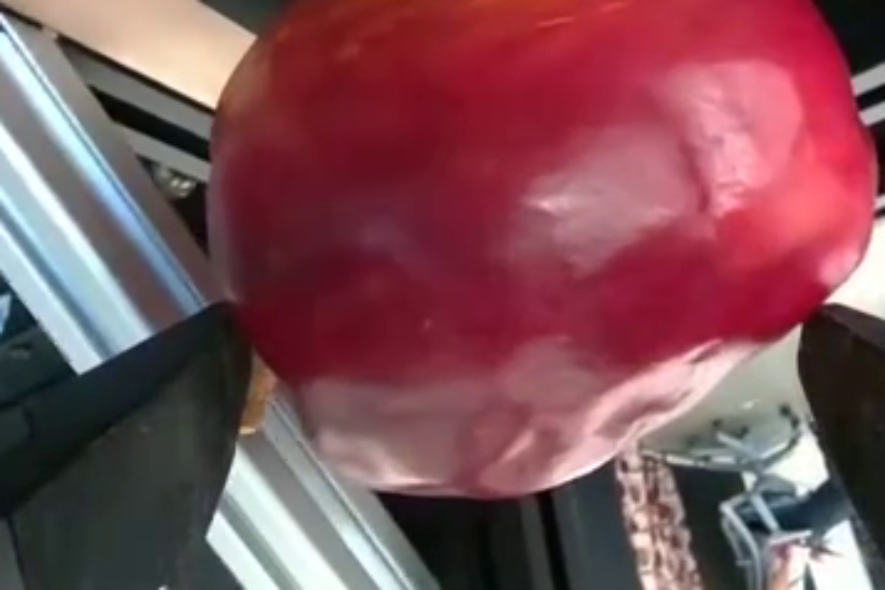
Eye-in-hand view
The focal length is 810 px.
what's the in-plane offset to the dark maroon round fruit from the tool tip's line
Report lengths in centimeters. A rough figure will do. Reply in plain English.
0 cm left and 3 cm up, then it's aligned.
